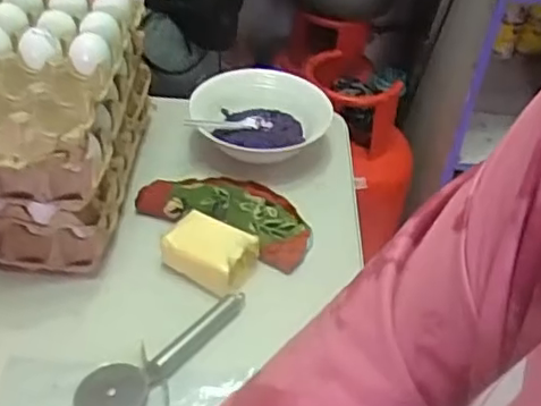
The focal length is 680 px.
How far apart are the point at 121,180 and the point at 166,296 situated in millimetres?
150

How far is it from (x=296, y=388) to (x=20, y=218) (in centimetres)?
38.8

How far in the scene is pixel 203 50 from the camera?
43.86 inches

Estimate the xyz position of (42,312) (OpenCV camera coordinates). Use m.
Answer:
(-0.217, 0.104, 0.653)

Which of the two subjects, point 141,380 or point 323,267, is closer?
point 141,380

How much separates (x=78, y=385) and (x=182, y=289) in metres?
0.14

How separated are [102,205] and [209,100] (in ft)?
0.80

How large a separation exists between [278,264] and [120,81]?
255 millimetres

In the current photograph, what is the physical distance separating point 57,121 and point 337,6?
106.5 centimetres

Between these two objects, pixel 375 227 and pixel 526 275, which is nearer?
pixel 526 275

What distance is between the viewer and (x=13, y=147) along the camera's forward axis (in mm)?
565

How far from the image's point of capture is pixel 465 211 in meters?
0.28

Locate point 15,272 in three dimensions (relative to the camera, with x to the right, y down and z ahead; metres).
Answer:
(-0.252, 0.069, 0.679)

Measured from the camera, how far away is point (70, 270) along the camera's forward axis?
68.4cm

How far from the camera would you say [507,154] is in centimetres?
27.2

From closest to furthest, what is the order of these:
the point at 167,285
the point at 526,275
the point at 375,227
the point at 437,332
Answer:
the point at 526,275
the point at 437,332
the point at 167,285
the point at 375,227

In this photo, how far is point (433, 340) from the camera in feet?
0.96

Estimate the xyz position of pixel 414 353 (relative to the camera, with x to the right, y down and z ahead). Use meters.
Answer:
(0.065, 0.067, 0.302)

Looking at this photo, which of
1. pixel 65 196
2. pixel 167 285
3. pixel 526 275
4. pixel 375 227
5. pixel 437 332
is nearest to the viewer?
pixel 526 275

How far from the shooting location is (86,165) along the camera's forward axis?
60.6cm

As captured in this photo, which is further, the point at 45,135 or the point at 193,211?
the point at 193,211

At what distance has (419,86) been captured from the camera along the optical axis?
1.81 meters

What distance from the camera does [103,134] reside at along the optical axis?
0.66m
